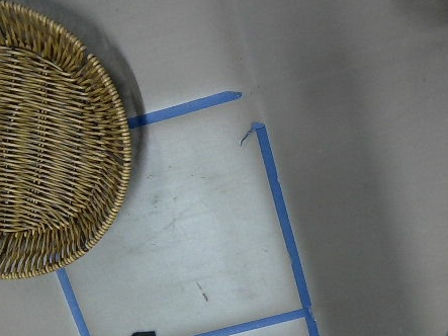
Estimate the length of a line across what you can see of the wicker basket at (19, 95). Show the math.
Actual size ≈ 24.1 cm
Edge pixels: (28, 9), (28, 276)
Size in pixels = 276 - 9 = 267 px
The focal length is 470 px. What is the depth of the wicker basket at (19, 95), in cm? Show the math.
Distance from the camera = focal length × actual size / size in pixels = 470 × 24.1 / 267 = 42.4 cm
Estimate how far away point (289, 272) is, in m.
0.482
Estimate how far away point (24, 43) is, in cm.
42.5
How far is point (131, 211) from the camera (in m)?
0.467
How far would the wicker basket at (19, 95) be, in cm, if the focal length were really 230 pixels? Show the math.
Distance from the camera = focal length × actual size / size in pixels = 230 × 24.1 / 267 = 20.8 cm
